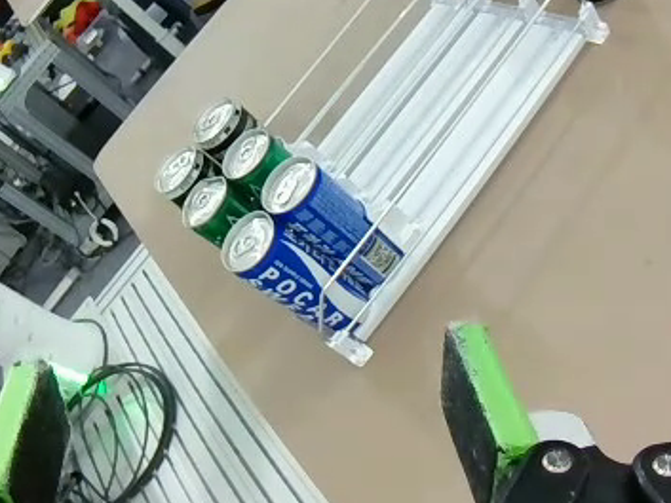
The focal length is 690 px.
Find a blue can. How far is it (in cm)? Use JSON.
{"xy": [324, 219], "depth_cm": 51.9}
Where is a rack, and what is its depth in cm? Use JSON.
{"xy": [424, 101], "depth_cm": 69.0}
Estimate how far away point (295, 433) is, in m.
0.566
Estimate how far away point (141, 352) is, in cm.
100.7
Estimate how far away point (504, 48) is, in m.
0.659
